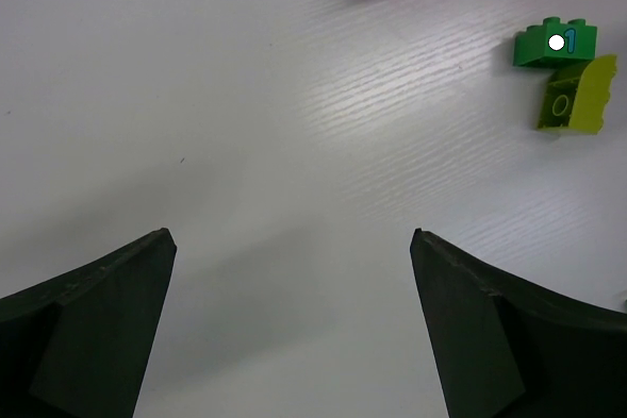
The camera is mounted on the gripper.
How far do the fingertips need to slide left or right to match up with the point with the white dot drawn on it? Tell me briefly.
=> About 14.9 cm right, I think.
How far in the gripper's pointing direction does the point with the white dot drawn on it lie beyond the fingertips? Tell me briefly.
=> About 13.4 cm along the axis.
